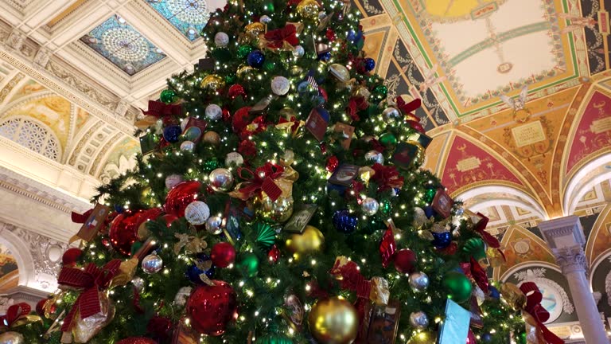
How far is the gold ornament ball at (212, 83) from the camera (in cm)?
205.9
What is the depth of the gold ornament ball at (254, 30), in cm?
223.7
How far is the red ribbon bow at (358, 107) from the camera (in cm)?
221.4
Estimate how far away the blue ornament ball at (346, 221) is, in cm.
144.7
